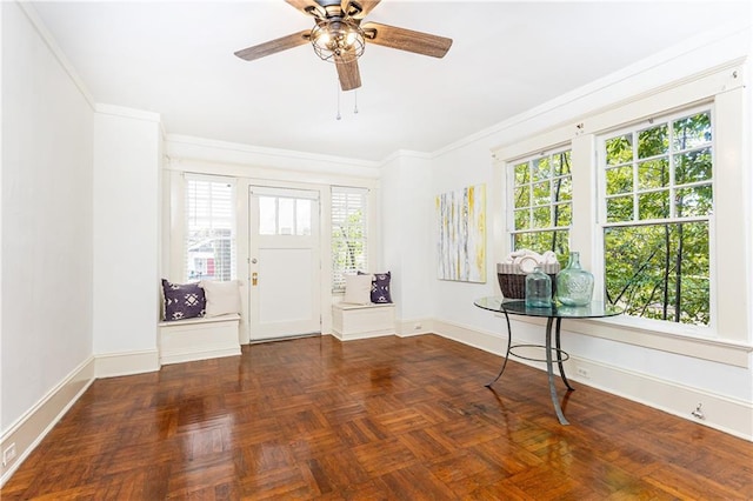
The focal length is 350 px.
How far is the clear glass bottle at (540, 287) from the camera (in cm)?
272.7
